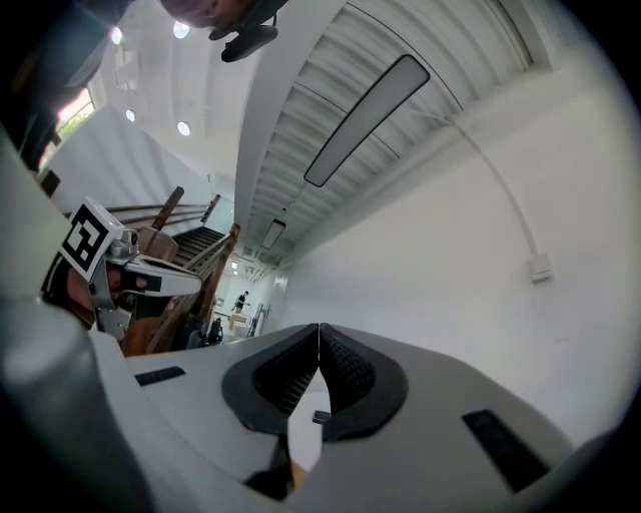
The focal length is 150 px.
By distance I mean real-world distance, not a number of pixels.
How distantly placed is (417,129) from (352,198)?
1.00 meters

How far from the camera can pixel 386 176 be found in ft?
4.27

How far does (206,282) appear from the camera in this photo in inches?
84.04

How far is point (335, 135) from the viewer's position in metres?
0.87

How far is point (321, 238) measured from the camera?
217.3cm

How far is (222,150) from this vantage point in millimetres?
2706

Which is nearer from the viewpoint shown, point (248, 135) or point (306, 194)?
point (248, 135)

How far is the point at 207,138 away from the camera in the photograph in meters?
2.37

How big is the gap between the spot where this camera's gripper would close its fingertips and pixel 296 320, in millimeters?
2008

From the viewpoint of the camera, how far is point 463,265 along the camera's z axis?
0.56 metres

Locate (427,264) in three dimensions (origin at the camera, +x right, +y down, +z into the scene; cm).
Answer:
(57.1, 5.3, 73.3)

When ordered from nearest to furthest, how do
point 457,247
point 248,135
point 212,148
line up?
point 457,247 < point 248,135 < point 212,148

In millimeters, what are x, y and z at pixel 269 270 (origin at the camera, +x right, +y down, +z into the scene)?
(-1557, 464, 4336)

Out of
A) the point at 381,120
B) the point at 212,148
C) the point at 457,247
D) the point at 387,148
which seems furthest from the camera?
the point at 212,148

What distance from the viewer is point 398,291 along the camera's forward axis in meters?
0.84

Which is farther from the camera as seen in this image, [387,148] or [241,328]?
[241,328]

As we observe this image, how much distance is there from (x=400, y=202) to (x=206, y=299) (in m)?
2.87

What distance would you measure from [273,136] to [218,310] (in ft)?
17.14

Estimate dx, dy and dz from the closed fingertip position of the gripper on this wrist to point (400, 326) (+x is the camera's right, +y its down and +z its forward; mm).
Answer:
(438, 346, 638)

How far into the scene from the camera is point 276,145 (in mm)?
1329

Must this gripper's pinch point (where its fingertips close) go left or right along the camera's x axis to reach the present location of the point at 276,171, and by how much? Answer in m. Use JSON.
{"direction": "left", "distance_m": 0.538}

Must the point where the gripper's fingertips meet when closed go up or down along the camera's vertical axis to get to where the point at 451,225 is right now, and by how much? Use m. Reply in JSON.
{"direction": "up", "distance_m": 0.204}

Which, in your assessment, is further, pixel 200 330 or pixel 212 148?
pixel 212 148

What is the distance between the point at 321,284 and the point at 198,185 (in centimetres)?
390.6

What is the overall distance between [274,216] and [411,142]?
2233mm

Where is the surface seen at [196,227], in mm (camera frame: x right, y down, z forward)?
(-3629, -763, 3614)

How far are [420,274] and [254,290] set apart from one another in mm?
4706
